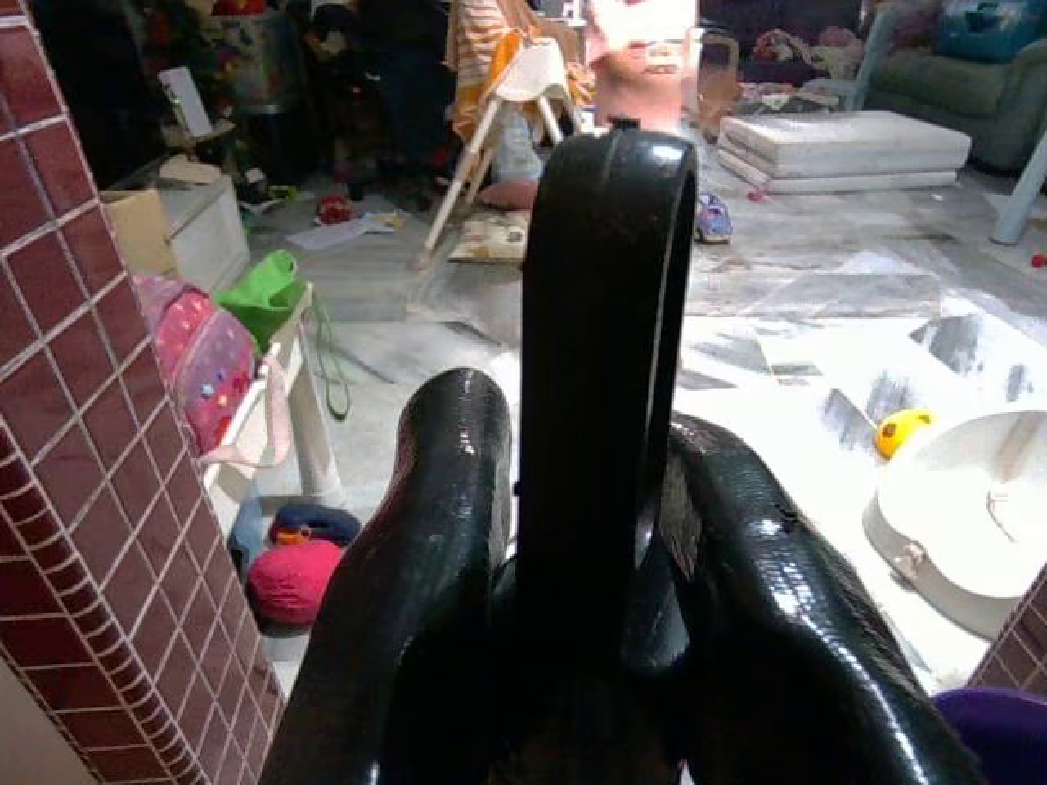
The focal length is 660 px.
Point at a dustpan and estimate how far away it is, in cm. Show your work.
Pixel: (954, 519)
Opposite edges: (956, 424), (956, 620)
Size in the image = 620 - 424 = 196 px
Physical size ≈ 32.4 cm
Distance = focal length · physical size / size in the image = 660 · 32.4 / 196 = 109.1 cm
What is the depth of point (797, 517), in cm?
6.6
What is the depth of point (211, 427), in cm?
73.9
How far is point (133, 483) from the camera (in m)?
0.462
